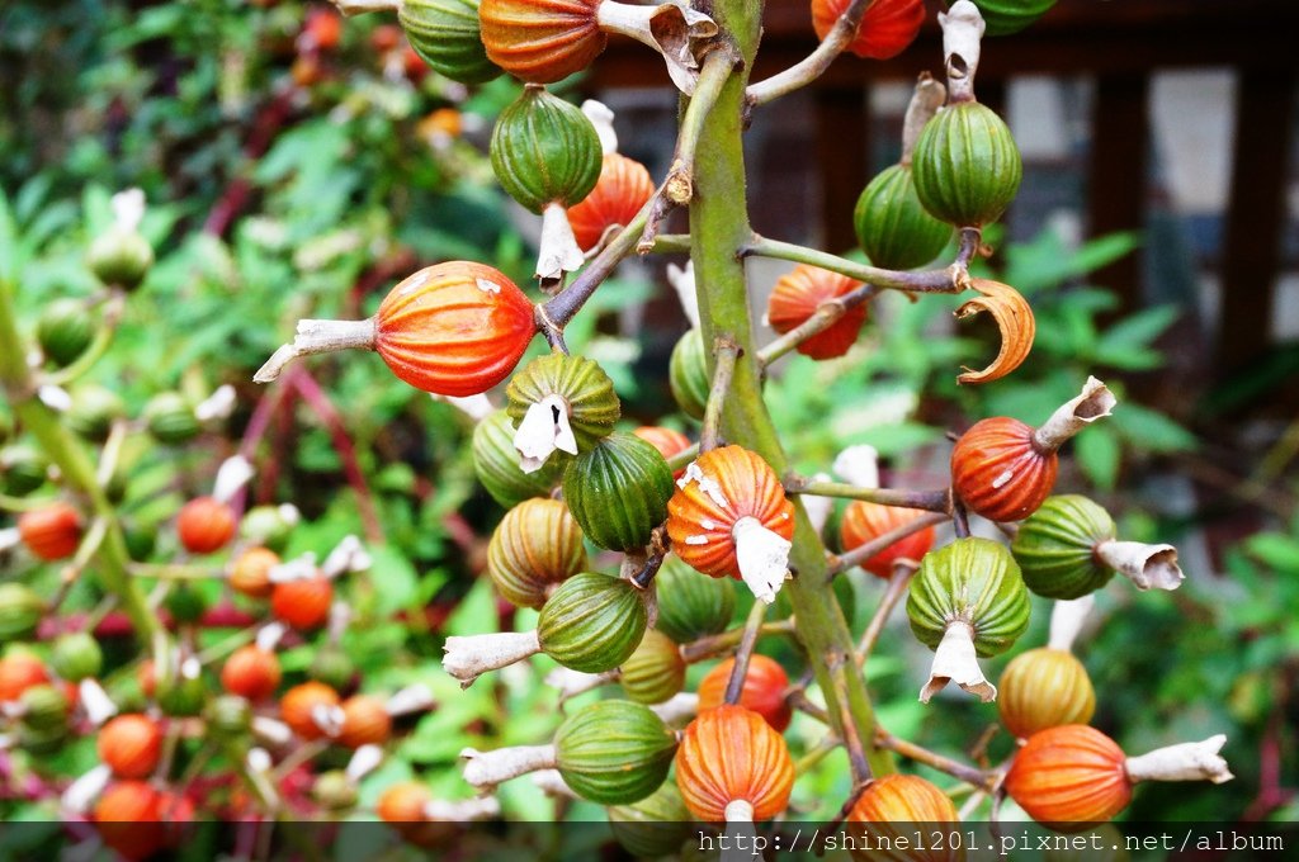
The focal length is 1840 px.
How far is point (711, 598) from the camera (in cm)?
25.5
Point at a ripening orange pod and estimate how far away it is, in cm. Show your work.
Position in the image: (733, 520)
Opposite edges: (702, 454), (773, 600)
Size in the image = sqrt((773 - 702)**2 + (600 - 454)**2) = 162 px
Physical size ~ 1.8 cm
Depth = focal length * physical size / size in the image = 1840 * 1.8 / 162 = 20.4 cm
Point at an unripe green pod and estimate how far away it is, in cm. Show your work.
Position in the image: (544, 151)
Opposite edges: (520, 96), (571, 205)
Size in the image = sqrt((571 - 520)**2 + (205 - 96)**2) = 120 px
Physical size ~ 1.4 cm
Depth = focal length * physical size / size in the image = 1840 * 1.4 / 120 = 21.5 cm
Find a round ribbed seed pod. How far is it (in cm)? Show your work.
Position in the image: (1070, 777)
Opposite edges: (1006, 775), (1130, 782)
Size in the image = sqrt((1130 - 1006)**2 + (782 - 775)**2) = 124 px
Physical size ~ 1.6 cm
Depth = focal length * physical size / size in the image = 1840 * 1.6 / 124 = 23.7 cm
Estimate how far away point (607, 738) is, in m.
0.23
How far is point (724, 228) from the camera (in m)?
0.22
